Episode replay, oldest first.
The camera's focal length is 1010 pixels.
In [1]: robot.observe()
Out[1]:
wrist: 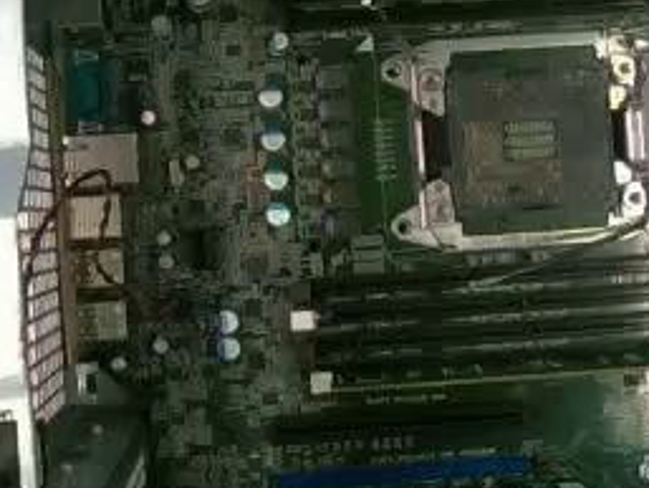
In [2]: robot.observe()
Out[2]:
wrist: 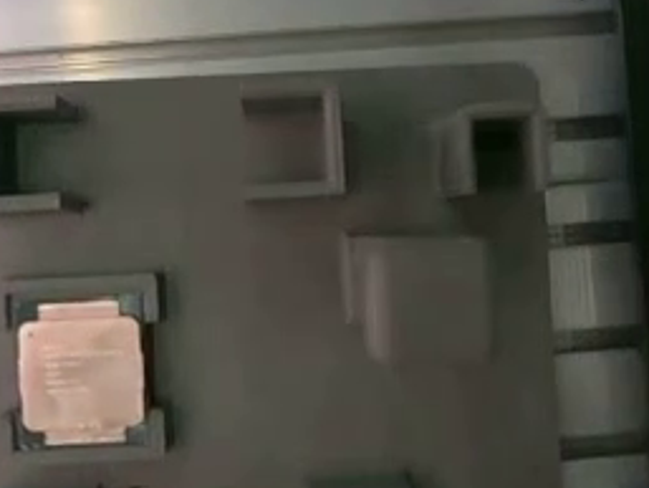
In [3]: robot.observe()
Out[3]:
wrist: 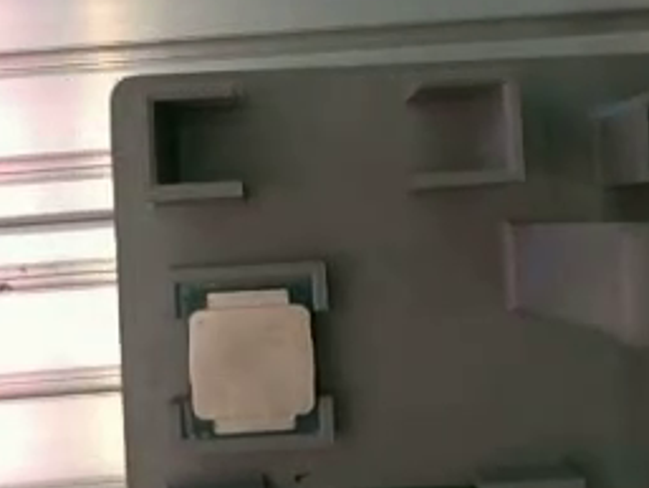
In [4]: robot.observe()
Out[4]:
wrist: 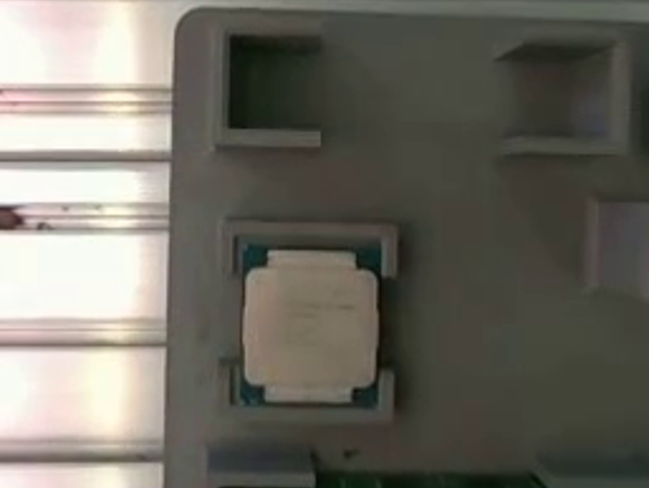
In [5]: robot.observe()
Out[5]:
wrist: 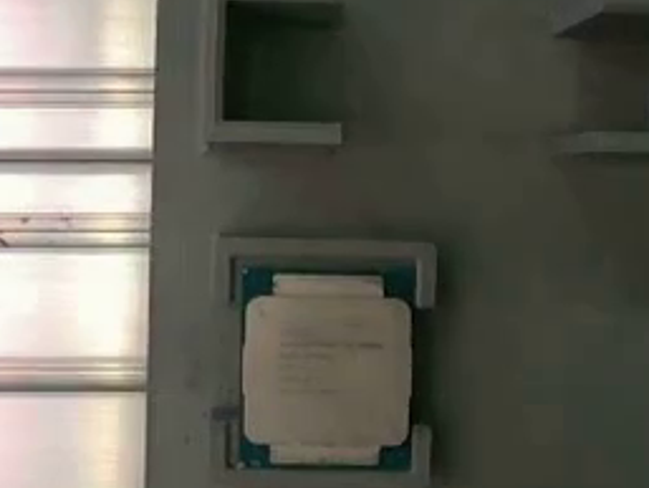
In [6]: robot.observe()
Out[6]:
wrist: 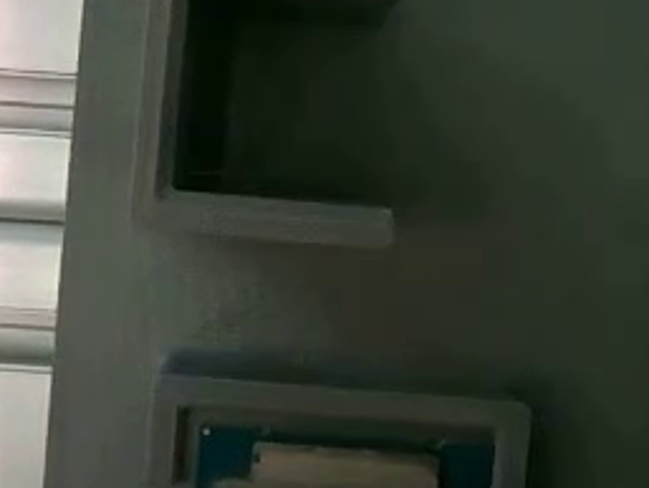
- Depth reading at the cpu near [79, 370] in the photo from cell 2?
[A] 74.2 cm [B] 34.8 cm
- [B] 34.8 cm
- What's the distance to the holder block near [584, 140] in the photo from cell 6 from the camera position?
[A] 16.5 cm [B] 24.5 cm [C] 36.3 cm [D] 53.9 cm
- [A] 16.5 cm
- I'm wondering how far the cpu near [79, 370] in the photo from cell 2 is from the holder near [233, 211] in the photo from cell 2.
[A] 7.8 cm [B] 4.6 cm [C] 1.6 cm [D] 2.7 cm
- [A] 7.8 cm
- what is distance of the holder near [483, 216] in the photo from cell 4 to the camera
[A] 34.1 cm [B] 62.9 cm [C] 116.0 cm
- [A] 34.1 cm
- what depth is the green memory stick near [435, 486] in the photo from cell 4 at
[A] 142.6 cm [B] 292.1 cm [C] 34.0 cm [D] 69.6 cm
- [C] 34.0 cm
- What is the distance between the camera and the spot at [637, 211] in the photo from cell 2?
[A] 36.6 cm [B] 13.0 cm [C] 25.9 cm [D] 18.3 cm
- [A] 36.6 cm
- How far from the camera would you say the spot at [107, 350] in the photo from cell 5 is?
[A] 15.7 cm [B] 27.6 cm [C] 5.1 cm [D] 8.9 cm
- [B] 27.6 cm
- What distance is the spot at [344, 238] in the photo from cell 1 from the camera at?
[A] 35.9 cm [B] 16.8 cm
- [A] 35.9 cm
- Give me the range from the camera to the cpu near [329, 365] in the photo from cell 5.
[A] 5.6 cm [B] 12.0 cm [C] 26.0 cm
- [C] 26.0 cm
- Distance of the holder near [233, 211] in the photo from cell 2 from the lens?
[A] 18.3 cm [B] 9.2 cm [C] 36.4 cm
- [C] 36.4 cm
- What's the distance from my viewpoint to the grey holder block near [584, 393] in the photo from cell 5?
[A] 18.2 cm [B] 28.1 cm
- [B] 28.1 cm
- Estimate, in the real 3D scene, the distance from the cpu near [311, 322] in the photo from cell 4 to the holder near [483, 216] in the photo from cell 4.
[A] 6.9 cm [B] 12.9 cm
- [A] 6.9 cm
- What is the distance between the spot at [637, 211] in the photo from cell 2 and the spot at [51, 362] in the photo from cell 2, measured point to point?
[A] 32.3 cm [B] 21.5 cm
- [B] 21.5 cm
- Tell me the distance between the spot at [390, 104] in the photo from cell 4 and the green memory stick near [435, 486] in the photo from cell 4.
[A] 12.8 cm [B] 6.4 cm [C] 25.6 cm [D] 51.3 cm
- [A] 12.8 cm
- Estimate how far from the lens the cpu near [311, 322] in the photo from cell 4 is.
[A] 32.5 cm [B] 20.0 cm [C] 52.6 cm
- [A] 32.5 cm
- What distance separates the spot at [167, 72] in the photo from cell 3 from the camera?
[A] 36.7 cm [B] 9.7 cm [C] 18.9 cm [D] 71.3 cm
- [A] 36.7 cm
